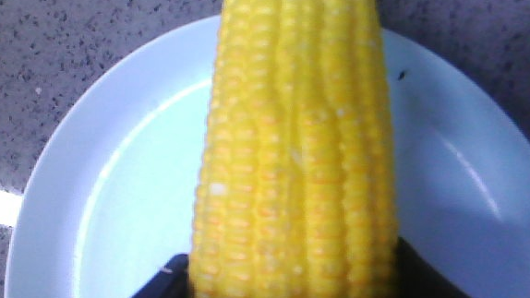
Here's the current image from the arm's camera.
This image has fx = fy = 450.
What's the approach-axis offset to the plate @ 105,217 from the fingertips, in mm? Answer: 58 mm
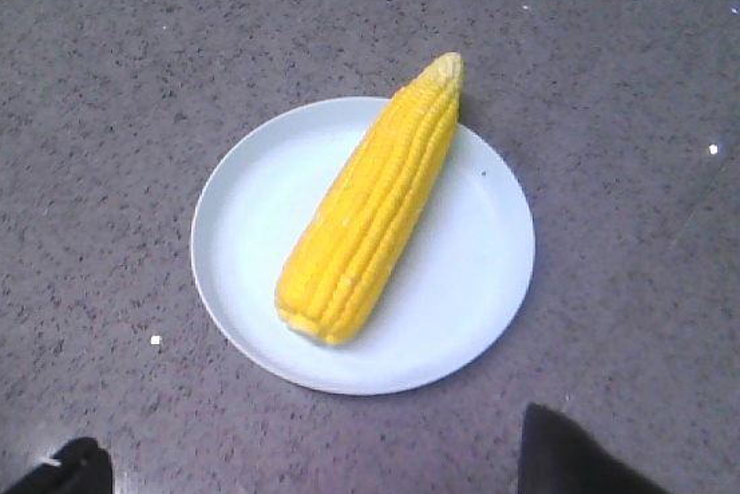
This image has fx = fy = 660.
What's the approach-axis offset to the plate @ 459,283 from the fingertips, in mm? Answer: 244 mm
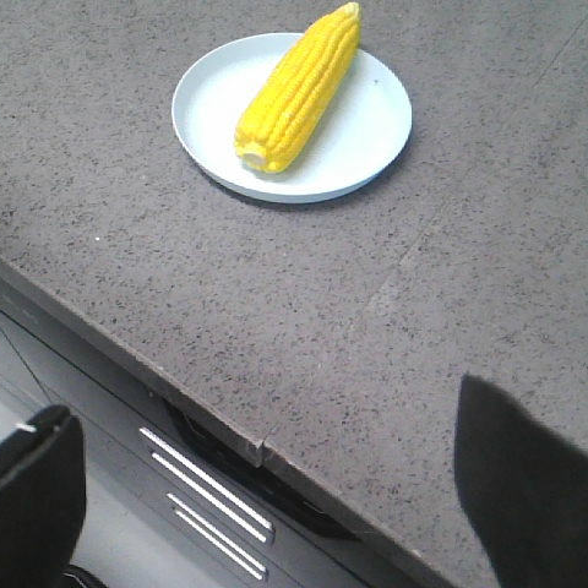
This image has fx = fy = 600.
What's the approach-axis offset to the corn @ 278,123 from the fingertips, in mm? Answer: 332 mm
